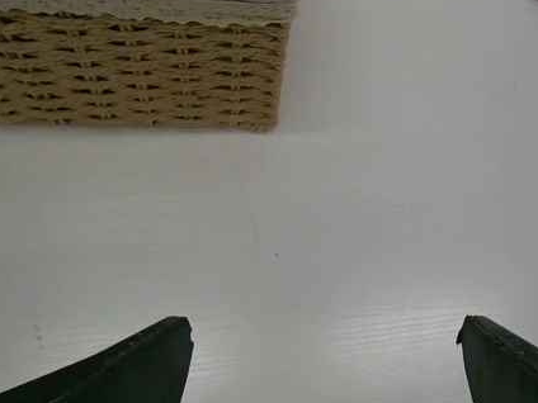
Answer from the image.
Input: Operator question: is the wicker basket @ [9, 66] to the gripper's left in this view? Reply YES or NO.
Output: YES
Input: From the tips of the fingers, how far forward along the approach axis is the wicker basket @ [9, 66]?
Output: ~0.225 m
